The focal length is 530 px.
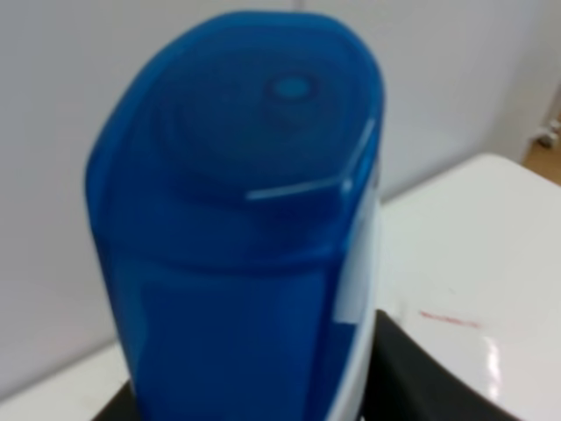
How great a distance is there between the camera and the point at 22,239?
332 mm

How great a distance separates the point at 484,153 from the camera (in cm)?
73.3

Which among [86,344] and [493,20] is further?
[493,20]

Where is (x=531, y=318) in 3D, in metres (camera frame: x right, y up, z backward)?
(0.227, -0.098, -0.495)

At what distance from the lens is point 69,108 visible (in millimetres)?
307

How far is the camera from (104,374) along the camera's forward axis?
1.204 feet

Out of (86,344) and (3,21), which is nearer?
(3,21)

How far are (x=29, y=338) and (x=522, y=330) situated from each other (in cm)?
40.4

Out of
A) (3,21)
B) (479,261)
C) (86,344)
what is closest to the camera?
(3,21)

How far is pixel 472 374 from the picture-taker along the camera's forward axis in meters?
0.427

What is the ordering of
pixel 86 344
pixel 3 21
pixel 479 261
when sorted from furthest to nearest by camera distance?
pixel 479 261 → pixel 86 344 → pixel 3 21

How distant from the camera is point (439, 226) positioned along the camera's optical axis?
592 mm

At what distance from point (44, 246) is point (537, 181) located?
0.613 m

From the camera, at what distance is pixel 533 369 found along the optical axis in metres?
0.445

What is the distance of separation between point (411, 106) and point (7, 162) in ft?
1.252

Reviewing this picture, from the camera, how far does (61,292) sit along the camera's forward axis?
1.229 ft

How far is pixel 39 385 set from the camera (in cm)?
34.7

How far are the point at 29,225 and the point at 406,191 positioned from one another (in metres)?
0.435

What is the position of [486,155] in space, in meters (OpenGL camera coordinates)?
(0.276, 0.078, -0.738)

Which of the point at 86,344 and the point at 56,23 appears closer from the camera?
the point at 56,23

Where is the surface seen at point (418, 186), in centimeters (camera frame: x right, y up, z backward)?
(16.3, 3.2, -65.5)

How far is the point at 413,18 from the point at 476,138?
27.3 centimetres

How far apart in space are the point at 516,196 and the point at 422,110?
204 mm
